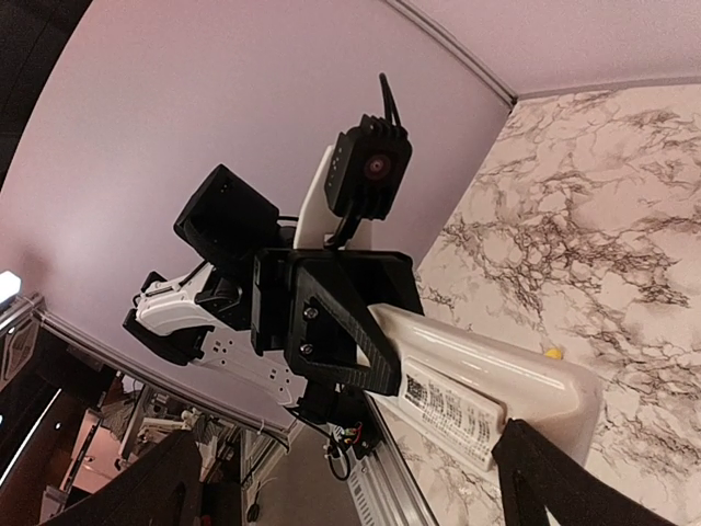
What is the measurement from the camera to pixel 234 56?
26.84 inches

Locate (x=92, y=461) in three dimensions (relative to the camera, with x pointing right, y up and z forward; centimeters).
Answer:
(-269.6, -217.6, 306.2)

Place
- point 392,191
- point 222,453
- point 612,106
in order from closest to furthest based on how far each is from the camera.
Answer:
1. point 392,191
2. point 612,106
3. point 222,453

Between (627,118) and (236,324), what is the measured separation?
614 mm

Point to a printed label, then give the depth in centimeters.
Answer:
[451, 411], 11.8 centimeters

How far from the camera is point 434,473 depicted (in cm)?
45.9

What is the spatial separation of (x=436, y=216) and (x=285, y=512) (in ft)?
2.499

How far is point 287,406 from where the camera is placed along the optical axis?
1.988 feet

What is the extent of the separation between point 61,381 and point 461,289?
40.21 inches

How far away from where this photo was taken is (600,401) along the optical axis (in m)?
0.085

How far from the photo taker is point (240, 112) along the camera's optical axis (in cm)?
71.4

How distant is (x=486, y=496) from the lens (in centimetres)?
36.8

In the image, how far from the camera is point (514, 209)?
23.80 inches

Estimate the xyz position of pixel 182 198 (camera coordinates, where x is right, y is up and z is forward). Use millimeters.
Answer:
(-331, 127, 730)

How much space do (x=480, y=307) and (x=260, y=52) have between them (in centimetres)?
64.9

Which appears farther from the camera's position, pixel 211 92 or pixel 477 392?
pixel 211 92

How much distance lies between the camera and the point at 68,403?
11.652 ft

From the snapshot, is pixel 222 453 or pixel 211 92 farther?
pixel 222 453
